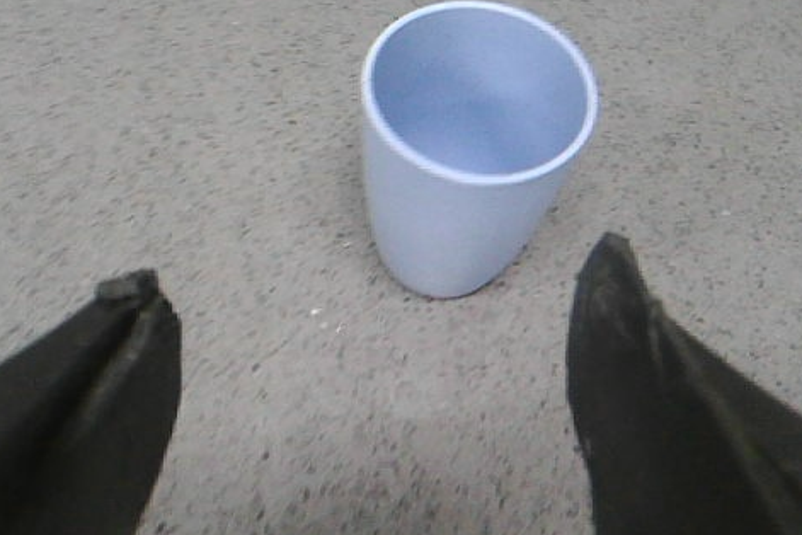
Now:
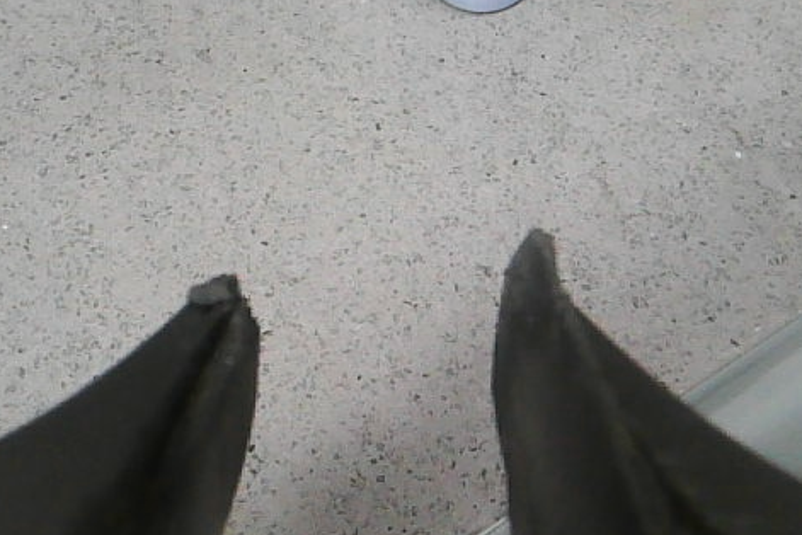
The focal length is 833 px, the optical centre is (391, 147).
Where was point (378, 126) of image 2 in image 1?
hidden
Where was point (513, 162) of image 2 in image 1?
out of view
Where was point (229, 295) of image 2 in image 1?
on the gripper
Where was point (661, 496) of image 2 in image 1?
on the gripper
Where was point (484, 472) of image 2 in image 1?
out of view
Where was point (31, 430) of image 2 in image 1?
on the gripper
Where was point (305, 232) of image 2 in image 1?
hidden
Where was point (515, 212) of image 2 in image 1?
out of view
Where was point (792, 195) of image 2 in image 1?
out of view
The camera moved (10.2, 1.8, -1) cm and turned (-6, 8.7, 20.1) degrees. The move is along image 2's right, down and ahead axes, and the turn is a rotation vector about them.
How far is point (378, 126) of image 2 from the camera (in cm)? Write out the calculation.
Match in image 1: hidden, so can't triangulate
Depth ≈ 37.0 cm
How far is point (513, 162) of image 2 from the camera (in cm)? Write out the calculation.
Match in image 1: out of view, so can't triangulate
Depth ≈ 35.9 cm
